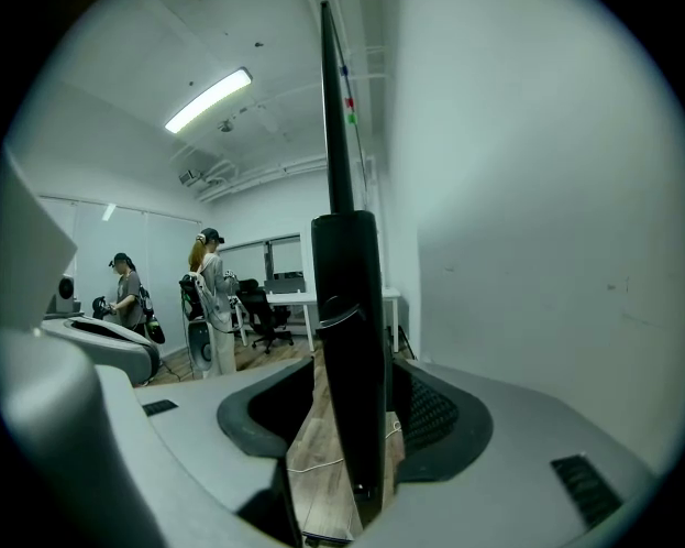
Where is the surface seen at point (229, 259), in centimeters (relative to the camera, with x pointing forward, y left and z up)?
(327.2, 249.1, 32.7)

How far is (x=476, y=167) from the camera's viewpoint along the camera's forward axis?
0.45 meters

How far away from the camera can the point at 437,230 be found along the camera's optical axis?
95.6 cm

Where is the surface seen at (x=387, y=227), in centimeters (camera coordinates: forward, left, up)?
(255.2, -71.8, 74.9)

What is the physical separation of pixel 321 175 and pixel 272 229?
4.422 feet

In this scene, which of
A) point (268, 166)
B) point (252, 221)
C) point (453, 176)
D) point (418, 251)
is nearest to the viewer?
point (453, 176)

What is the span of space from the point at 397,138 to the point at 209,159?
3765 millimetres

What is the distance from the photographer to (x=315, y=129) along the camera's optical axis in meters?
2.42

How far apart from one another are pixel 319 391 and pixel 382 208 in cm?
262.4

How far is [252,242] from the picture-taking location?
10.109 ft

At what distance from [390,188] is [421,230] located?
1498 mm

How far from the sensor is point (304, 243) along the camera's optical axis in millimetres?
2793

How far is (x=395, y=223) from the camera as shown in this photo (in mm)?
2398

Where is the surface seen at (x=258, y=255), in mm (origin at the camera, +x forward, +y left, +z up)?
(3156, 1683, 365)

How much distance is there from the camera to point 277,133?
2416mm

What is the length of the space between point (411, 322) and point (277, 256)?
2590 mm

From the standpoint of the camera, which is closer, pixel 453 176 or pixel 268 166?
pixel 453 176

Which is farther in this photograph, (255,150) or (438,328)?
(255,150)

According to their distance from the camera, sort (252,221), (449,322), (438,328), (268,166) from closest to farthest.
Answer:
(449,322)
(438,328)
(268,166)
(252,221)

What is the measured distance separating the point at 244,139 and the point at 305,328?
3769 millimetres

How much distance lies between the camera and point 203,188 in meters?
2.86

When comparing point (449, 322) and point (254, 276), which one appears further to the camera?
point (254, 276)

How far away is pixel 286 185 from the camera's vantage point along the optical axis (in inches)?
112.71
